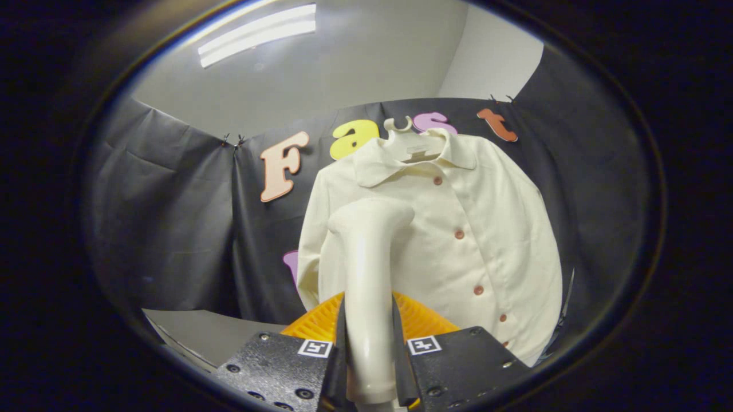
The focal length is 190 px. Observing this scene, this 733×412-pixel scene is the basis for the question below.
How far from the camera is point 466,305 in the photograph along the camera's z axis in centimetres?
19.9

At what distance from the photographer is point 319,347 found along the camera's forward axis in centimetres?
6.0

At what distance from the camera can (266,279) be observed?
58.1 centimetres

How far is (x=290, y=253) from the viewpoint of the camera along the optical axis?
60.6 cm

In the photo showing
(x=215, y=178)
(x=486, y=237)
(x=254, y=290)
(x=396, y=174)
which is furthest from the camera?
(x=215, y=178)

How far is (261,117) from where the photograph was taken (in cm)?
138.4

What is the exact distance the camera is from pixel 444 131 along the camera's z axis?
330 mm

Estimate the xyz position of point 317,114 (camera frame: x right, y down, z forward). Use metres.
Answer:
(-0.288, -0.610, 0.850)

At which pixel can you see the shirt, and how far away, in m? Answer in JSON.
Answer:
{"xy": [458, 240], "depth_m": 0.241}

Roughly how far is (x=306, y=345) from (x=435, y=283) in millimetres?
201

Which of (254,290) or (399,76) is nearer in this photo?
(254,290)

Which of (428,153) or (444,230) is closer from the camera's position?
(444,230)

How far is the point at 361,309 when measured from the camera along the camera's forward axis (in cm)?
10.4

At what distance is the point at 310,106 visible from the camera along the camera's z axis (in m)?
1.719

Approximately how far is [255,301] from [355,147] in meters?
0.790

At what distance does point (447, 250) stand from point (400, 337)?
7.46 inches

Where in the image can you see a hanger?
(398, 134)

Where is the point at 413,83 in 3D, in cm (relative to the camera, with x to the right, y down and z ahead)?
(52.5, -184.3, 172.8)

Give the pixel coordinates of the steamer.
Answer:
(366, 274)

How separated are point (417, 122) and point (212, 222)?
1.001m
